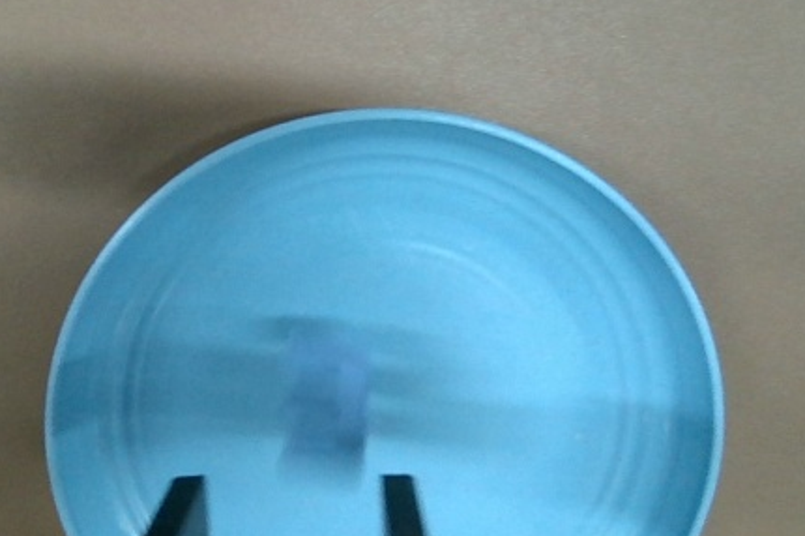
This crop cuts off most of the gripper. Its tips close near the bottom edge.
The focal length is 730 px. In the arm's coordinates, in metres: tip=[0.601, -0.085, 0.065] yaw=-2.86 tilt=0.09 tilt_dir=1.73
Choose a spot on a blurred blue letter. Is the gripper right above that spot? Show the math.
Blurred blue letter: pixel (324, 396)
Where the gripper would land: (306, 395)
Error right in the image: about 0.005 m
Error up in the image: about 0.000 m
Image right, in the arm's axes = (cos(yaw), sin(yaw)) = (cos(-2.86), sin(-2.86)) = (-0.961, -0.278)
Image up, in the arm's axes = (-sin(yaw), cos(yaw)) = (0.278, -0.961)
Move = error right * image right + error up * image up = 0.005 * (-0.961, -0.278) + 0.000 * (0.278, -0.961) = (-0.005, -0.001) m
Goal = tip + move = (0.601, -0.085) + (-0.005, -0.001) = (0.596, -0.086) m
Length of the move = sqrt((-0.005)^2 + (-0.001)^2) = 0.005 m
Lined up (within 0.02 m)? 0.005 < 0.02, so yes
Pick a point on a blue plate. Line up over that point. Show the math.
Blue plate: pixel (523, 358)
Where the gripper would land: (306, 395)
Error right in the image: about 0.067 m
Error up in the image: about 0.011 m
Image right, in the arm's axes = (cos(yaw), sin(yaw)) = (cos(-2.86), sin(-2.86)) = (-0.961, -0.278)
Image up, in the arm's axes = (-sin(yaw), cos(yaw)) = (0.278, -0.961)
Move = error right * image right + error up * image up = 0.067 * (-0.961, -0.278) + 0.011 * (0.278, -0.961) = (-0.061, -0.029) m
Goal = tip + move = (0.601, -0.085) + (-0.061, -0.029) = (0.540, -0.114) m
Length of the move = sqrt((-0.061)^2 + (-0.029)^2) = 0.068 m
Already lined up (within 0.02 m)? 0.068 >= 0.02, so no
